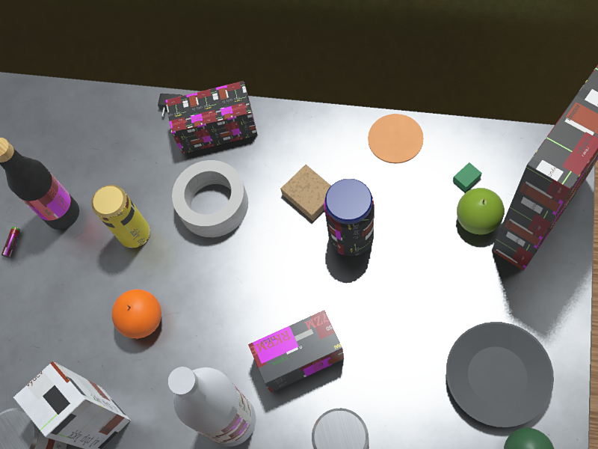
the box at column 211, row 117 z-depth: 1203 mm.
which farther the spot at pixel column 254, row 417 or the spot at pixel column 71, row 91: The spot at pixel column 71, row 91.
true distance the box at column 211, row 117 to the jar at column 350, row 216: 313 mm.
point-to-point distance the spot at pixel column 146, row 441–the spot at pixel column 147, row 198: 392 mm.
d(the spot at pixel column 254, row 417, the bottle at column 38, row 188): 465 mm.
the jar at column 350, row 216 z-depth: 1040 mm.
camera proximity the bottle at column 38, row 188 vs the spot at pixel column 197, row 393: The spot at pixel column 197, row 393.
